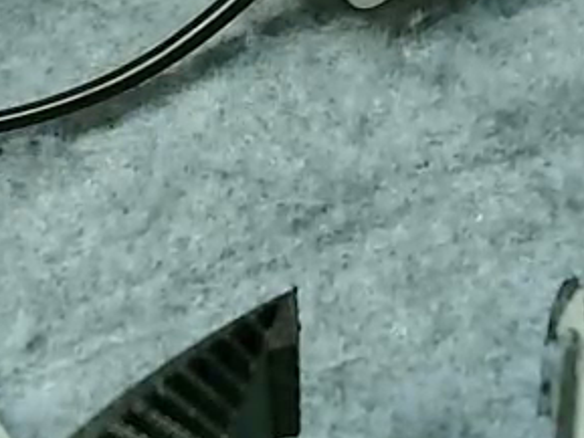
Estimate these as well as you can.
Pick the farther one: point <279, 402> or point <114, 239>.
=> Point <114, 239>
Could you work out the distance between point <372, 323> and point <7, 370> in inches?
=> 2.4 inches
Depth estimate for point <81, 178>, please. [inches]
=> 6.4 inches
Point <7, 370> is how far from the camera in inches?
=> 6.0 inches
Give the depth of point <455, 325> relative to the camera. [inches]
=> 5.4 inches
